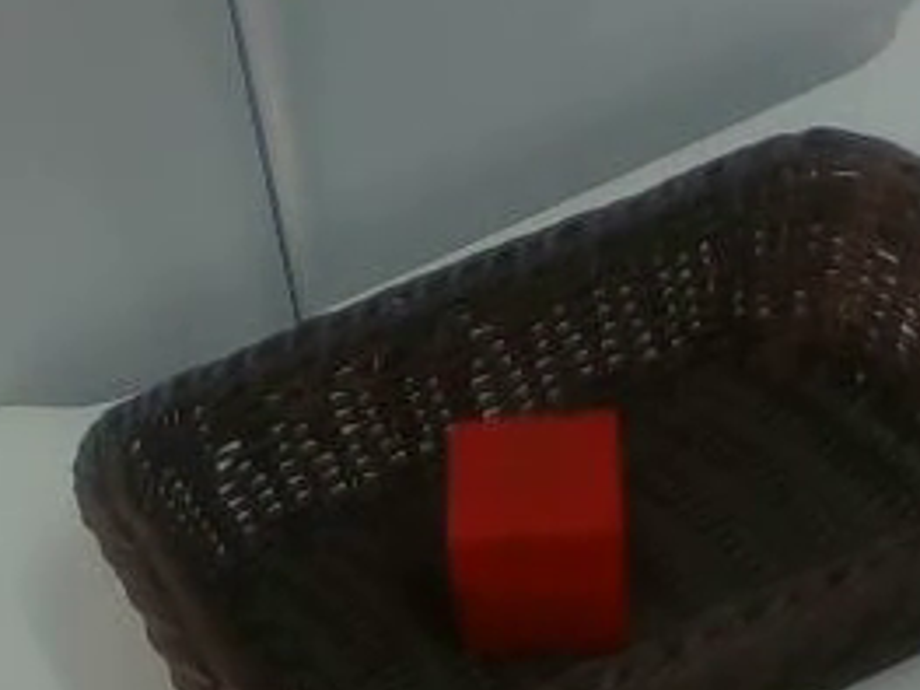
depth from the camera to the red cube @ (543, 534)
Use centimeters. From the viewpoint of this photo, the red cube @ (543, 534) is 59.7 cm away.
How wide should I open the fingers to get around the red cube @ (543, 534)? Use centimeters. The red cube @ (543, 534) measures 5.0 cm across.
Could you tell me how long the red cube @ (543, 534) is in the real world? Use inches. The estimated length of the red cube @ (543, 534) is 2.8 in.
